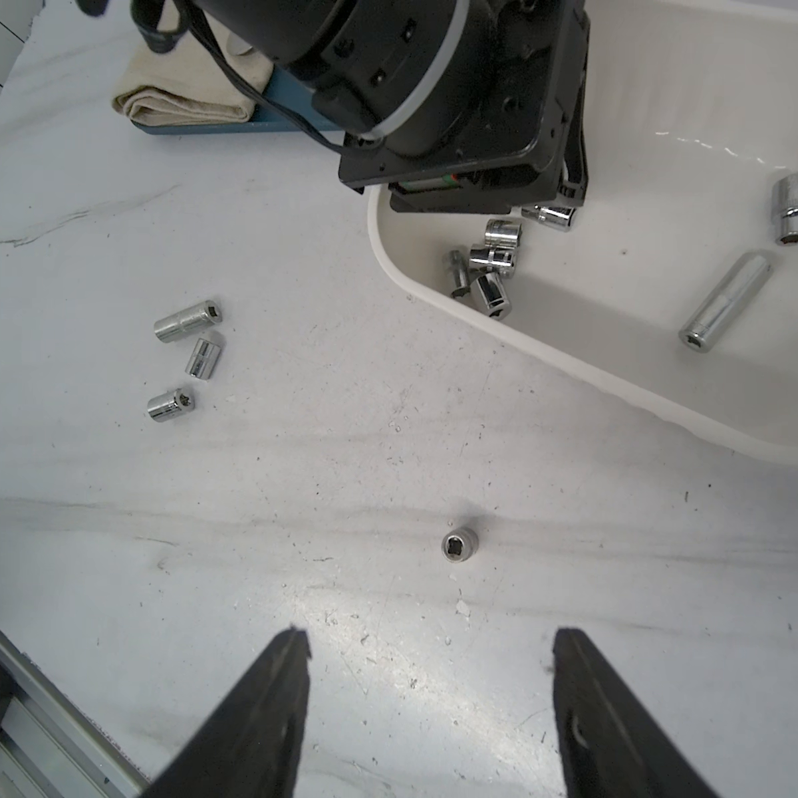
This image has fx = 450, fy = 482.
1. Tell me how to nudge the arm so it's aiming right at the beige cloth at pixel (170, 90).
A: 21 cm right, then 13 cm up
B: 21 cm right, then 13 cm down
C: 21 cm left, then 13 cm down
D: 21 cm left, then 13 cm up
D: 21 cm left, then 13 cm up
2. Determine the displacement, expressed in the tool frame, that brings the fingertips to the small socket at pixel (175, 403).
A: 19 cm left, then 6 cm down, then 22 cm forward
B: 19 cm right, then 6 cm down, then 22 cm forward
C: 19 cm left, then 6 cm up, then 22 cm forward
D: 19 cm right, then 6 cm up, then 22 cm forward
A: 19 cm left, then 6 cm down, then 22 cm forward
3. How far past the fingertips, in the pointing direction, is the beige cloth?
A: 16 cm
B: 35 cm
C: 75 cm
B: 35 cm
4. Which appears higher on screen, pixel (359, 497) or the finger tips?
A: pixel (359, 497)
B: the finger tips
A: pixel (359, 497)
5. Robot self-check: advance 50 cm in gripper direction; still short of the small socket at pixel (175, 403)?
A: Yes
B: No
B: No
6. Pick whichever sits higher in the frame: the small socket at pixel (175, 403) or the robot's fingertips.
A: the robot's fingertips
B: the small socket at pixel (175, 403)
B: the small socket at pixel (175, 403)
